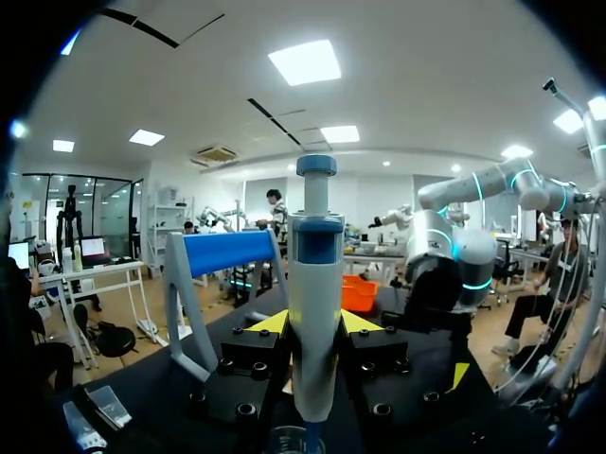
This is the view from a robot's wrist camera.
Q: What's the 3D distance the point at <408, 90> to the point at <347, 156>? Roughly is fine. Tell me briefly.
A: I'd say 2.4 meters.
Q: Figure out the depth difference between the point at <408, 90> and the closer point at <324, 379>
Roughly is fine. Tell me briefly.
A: 1.6 meters.
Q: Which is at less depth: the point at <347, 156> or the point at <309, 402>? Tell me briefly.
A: The nearer one is the point at <309, 402>.
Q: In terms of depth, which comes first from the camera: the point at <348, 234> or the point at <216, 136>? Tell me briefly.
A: Should be the point at <216, 136>.
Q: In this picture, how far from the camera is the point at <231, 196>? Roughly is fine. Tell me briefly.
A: Depth: 6.1 meters.
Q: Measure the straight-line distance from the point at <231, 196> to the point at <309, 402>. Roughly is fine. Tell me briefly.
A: Roughly 6.7 meters in a straight line.
